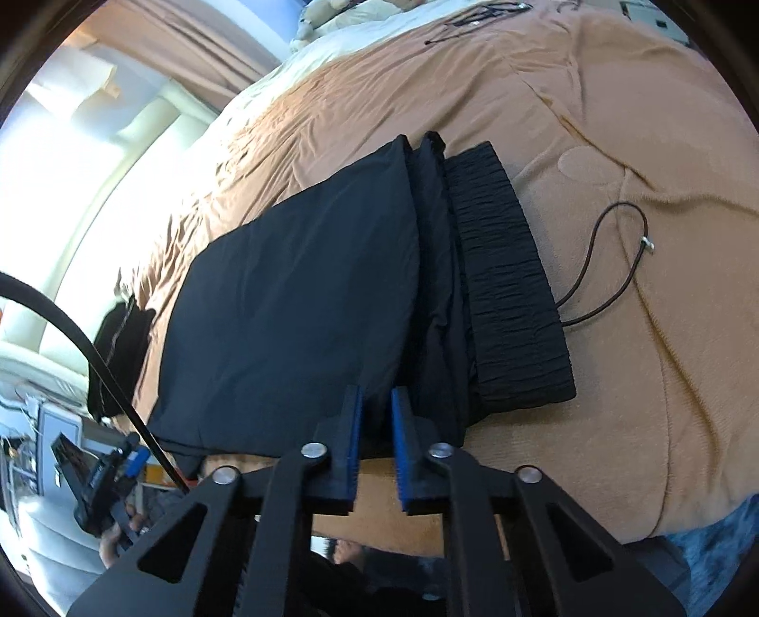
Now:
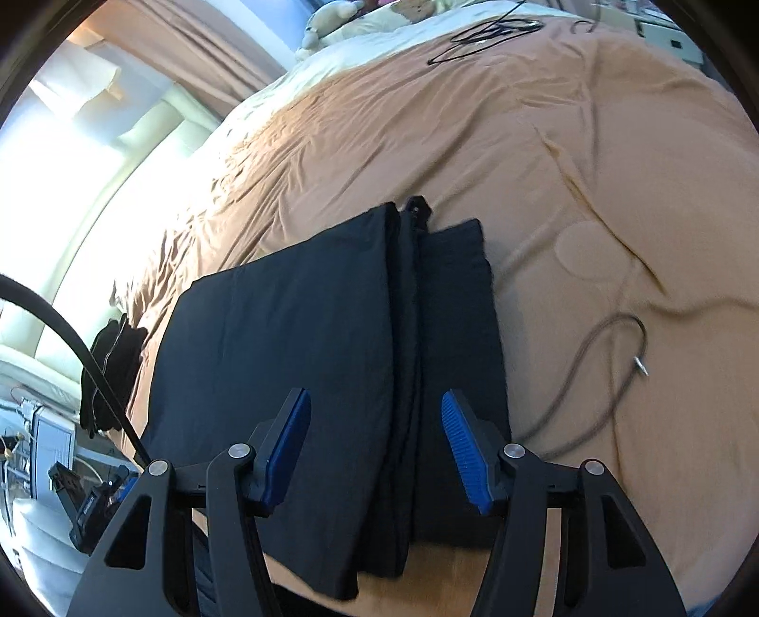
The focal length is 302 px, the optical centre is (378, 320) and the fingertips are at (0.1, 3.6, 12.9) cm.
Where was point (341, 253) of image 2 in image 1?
[361, 180]
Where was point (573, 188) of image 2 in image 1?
[567, 125]
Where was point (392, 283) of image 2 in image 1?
[416, 189]
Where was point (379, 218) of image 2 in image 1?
[397, 144]
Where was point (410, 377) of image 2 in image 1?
[447, 256]
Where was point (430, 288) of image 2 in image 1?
[455, 190]
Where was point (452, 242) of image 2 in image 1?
[469, 159]
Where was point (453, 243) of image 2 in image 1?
[470, 160]
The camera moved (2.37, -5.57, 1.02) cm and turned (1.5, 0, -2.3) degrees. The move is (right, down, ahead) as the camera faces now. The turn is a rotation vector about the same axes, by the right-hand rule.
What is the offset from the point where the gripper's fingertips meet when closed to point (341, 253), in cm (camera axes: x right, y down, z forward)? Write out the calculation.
Same point in image 1: (361, 180)
Lens distortion: too large to triangulate
Depth ≈ 22.6 cm
Right of the camera = (x - centre x) * depth / focal length = (341 - 378) * 22.6 / 302 = -2.8 cm
Down from the camera = (y - centre y) * depth / focal length = (253 - 320) * 22.6 / 302 = -5.0 cm
From the fingertips = (right, down, depth) - fingertips = (-2.8, -5.0, 22.6) - (0.1, 3.6, 12.9) = (-2.9, -8.6, 9.7) cm
Would closing now pinch that exact spot? no
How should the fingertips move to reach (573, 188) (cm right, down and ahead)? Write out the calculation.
Same point in image 1: (567, 125)
Lens distortion: too large to triangulate
Depth ≈ 16.2 cm
Right of the camera ≈ 13.6 cm
Down from the camera ≈ -9.2 cm
From the fingertips = (right, down, depth) - fingertips = (13.6, -9.2, 16.2) - (0.1, 3.6, 12.9) = (13.5, -12.8, 3.3) cm
Would closing now pinch that exact spot? no
